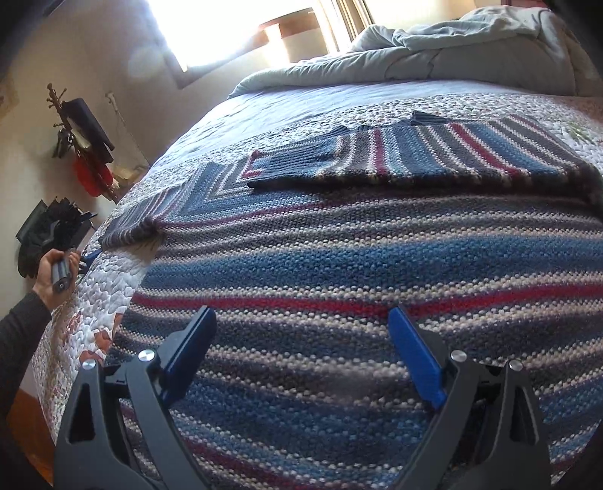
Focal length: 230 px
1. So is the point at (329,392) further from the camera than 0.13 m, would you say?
No
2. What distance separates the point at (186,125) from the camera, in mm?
Approx. 1881 mm
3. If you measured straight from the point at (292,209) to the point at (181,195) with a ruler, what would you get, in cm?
Approx. 21.1 cm
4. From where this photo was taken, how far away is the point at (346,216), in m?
Approx. 0.176 m
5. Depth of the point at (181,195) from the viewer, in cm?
Approx. 31.4 cm
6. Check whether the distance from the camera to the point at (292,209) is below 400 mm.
Yes
